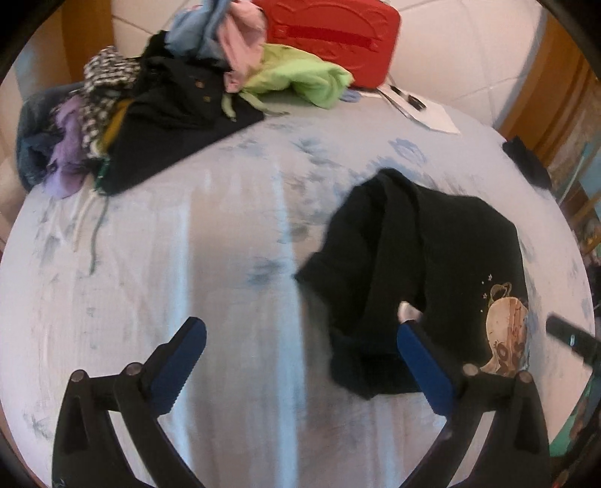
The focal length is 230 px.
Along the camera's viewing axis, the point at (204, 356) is 0.146 m out.
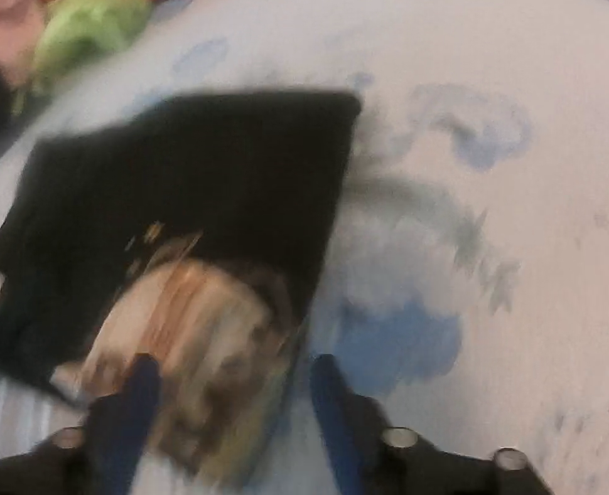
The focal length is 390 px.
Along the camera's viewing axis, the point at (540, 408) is 0.135 m out.
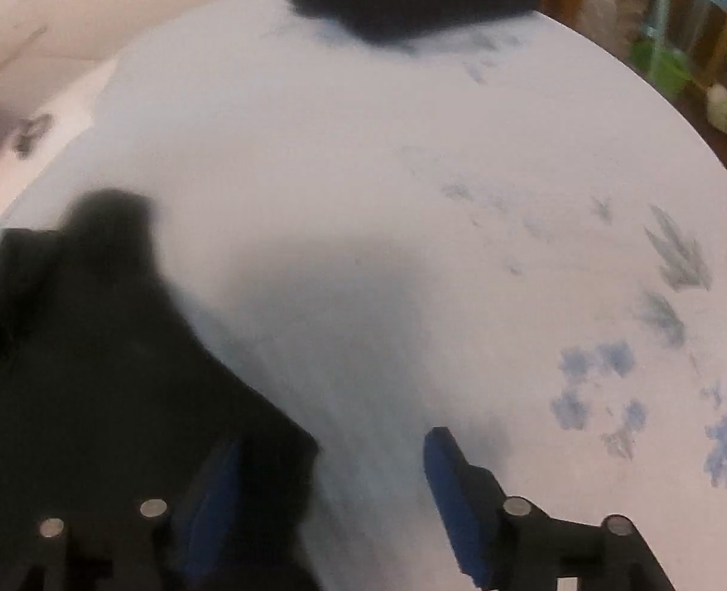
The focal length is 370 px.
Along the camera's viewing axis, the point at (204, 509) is 0.073 m out.
